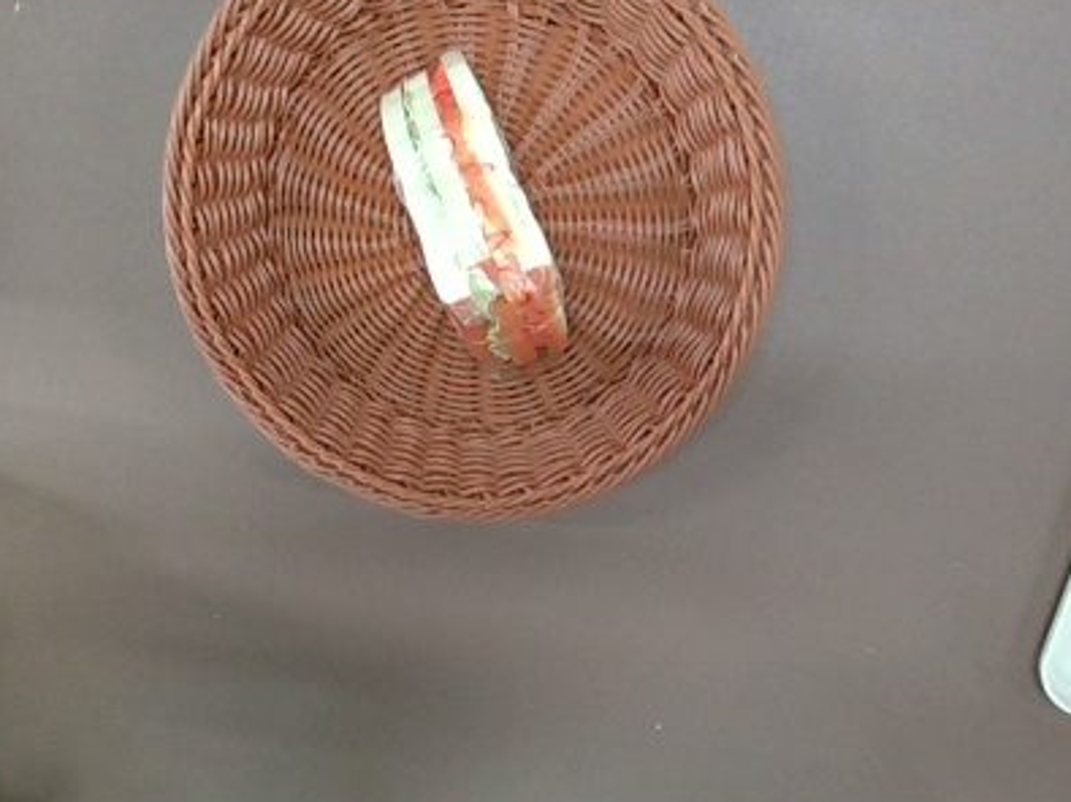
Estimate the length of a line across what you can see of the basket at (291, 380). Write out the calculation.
True size ≈ 29.1 cm
Edges: (164, 199), (782, 199)
Size in pixels = 782 − 164 = 618 px
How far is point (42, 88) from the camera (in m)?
0.54
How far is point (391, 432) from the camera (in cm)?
56.4
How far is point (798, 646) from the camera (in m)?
0.62
